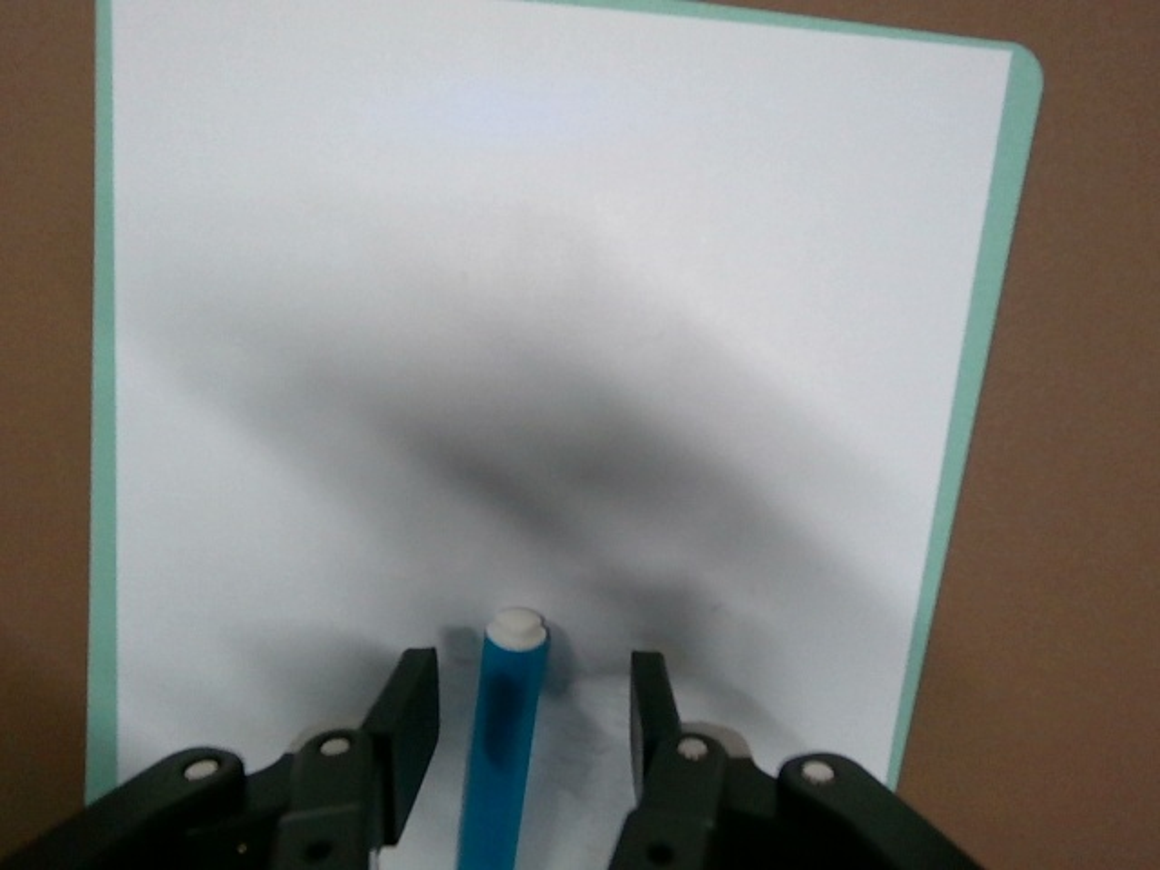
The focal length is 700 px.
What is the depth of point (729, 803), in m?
0.107
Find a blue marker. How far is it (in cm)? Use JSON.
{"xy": [513, 662], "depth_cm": 17.2}
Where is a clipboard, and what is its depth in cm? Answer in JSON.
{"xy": [629, 417], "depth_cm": 17.6}
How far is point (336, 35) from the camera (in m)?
0.164
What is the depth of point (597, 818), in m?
0.192
